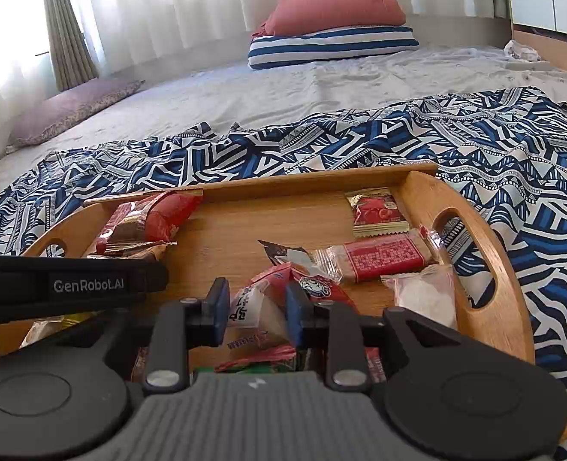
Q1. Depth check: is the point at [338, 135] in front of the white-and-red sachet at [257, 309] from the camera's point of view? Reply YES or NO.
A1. NO

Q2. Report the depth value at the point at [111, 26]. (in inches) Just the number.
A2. 50.1

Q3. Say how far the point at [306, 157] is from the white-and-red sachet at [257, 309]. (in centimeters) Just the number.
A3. 25.8

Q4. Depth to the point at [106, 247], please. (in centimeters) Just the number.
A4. 24.1

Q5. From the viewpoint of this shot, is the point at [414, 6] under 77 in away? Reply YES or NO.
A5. YES

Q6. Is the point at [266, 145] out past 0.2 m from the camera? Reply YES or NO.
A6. YES

